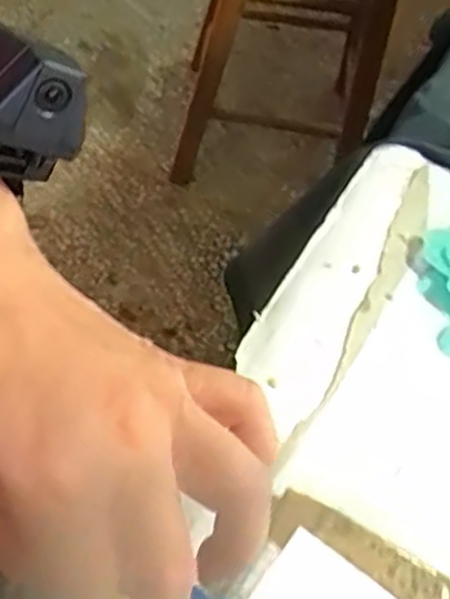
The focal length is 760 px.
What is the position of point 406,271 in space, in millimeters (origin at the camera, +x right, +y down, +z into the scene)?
(81, -13, 365)

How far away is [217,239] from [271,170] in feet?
0.551

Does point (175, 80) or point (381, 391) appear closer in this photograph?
point (381, 391)

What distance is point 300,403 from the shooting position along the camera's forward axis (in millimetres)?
325

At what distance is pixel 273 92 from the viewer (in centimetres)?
133.4

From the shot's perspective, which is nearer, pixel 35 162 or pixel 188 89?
pixel 35 162

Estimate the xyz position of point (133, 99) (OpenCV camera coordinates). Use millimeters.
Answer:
(-158, -342, 1304)

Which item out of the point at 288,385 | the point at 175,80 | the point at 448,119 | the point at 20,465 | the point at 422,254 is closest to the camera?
the point at 20,465

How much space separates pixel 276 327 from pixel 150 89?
1.078m

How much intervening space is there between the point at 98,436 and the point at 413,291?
0.199 meters

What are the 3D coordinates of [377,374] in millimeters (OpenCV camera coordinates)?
(64, 32, 336)

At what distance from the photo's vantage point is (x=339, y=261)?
1.182 feet

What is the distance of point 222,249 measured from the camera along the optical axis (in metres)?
1.220

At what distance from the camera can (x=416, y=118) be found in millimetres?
410

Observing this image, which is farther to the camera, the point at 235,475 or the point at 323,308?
the point at 323,308

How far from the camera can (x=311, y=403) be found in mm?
326

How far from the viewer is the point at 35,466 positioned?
20.1cm

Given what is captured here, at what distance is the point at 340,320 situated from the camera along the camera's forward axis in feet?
1.123

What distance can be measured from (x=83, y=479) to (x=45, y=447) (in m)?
0.014

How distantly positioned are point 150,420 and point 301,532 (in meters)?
0.093

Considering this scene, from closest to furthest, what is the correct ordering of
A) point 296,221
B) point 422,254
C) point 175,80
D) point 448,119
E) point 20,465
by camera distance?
point 20,465, point 422,254, point 448,119, point 296,221, point 175,80

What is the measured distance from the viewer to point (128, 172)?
1262mm

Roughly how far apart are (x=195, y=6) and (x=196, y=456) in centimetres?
138.6
